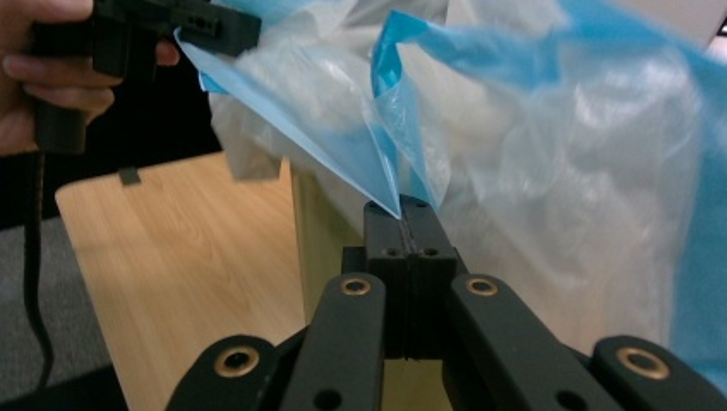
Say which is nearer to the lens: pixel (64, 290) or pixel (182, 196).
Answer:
pixel (182, 196)
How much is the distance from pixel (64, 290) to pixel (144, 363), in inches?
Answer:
44 inches
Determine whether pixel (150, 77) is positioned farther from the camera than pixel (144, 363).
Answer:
no
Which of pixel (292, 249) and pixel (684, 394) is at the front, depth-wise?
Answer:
pixel (684, 394)
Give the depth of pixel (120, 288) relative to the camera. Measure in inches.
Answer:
13 inches
